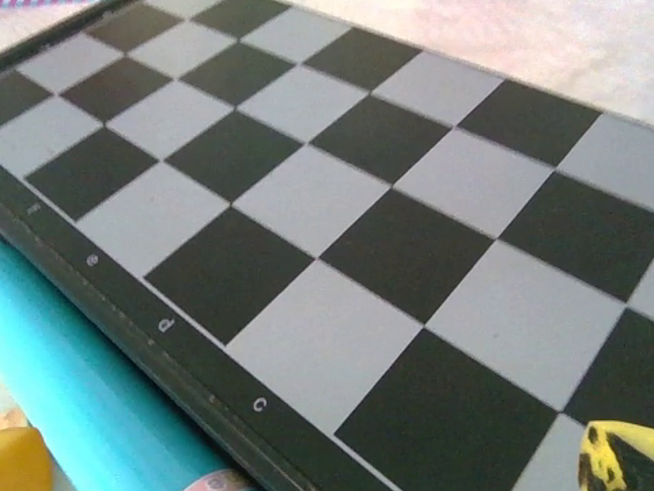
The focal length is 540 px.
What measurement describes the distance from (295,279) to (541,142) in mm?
105

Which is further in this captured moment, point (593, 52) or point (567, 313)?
point (593, 52)

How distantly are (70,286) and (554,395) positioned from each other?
145mm

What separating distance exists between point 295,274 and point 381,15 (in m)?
0.245

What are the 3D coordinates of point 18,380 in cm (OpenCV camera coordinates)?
(-9.6, 4.2, 16.1)

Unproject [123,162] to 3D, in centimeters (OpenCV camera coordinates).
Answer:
(-7.9, -3.2, 20.5)

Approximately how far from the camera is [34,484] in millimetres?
87

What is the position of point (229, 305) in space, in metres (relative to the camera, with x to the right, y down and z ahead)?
(-0.029, 0.018, 0.158)

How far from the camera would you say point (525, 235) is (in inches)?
6.64

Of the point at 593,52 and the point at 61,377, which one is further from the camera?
the point at 593,52

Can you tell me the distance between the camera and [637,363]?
14.0 centimetres

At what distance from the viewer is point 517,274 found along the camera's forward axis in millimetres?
160

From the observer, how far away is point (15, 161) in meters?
0.210

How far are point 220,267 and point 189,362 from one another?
0.034m

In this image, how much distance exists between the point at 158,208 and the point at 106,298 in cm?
3.9

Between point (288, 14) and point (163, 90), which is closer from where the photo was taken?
point (163, 90)

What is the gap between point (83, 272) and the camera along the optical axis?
0.170m

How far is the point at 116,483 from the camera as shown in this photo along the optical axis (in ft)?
0.437

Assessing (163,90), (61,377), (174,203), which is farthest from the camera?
(163,90)

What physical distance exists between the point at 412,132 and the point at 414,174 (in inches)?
0.93

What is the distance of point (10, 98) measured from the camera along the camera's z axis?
240 mm

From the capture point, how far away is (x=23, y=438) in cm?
8.4

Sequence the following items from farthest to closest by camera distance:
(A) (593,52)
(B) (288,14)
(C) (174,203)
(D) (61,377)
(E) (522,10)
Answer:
(E) (522,10) > (A) (593,52) > (B) (288,14) > (C) (174,203) > (D) (61,377)
